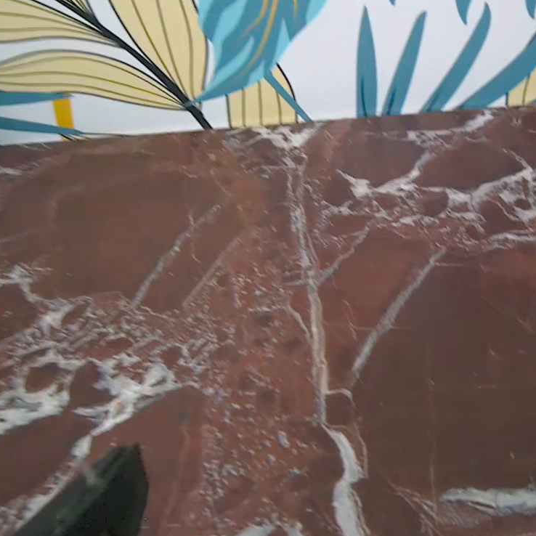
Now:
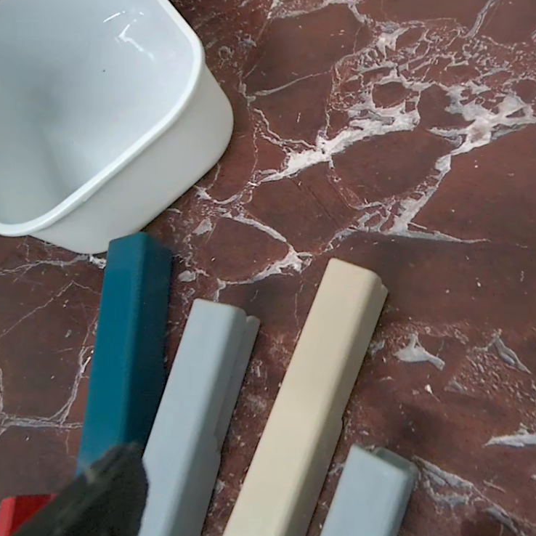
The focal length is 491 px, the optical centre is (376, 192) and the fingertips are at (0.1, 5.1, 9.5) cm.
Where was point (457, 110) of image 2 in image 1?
[106, 386]
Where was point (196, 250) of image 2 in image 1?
out of view
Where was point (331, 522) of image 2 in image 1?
out of view
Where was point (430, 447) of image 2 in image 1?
out of view
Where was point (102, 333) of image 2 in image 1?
out of view
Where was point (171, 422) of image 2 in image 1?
out of view
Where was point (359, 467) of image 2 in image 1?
out of view
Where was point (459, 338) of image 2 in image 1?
out of view
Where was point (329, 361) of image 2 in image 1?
out of view
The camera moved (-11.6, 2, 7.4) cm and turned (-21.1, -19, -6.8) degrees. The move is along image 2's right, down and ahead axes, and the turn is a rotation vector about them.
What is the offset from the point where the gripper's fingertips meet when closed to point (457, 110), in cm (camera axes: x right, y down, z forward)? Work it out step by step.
In image 1: (106, 386)
Lens distortion: small
Corrected for the turn = (106, 386) rotated by (21.1, 19, 6.8) degrees = (294, 166)
Parallax in x = 294 − 457 = -163 px
Pixels from centre = 294 − 376 = -82 px
Depth = (focal length × move right − pixels from centre × move ahead) ÷ parallax = (491 × (-11.6) − (-82) × 7.4) ÷ (-163) = (-5695.6 − (-606.8)) ÷ (-163) = -5088.8 ÷ (-163) = 31.2 cm
Right of the camera ≈ 5.2 cm
Down from the camera ≈ -4.8 cm
From the fingertips = (right, down, depth) − fingertips = (5.2, -4.8, 31.2) − (0.1, 5.1, 9.5) = (5.1, -9.9, 21.7) cm
Between the fingers? no
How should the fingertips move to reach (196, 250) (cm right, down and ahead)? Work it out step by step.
In image 1: out of view, so can't triangulate
Estimated depth ≈ 32.1 cm
Right of the camera ≈ -11.8 cm
Down from the camera ≈ 3.6 cm
From the fingertips = (right, down, depth) − fingertips = (-11.8, 3.6, 32.1) − (0.1, 5.1, 9.5) = (-11.9, -1.5, 22.6) cm
Between the fingers? no
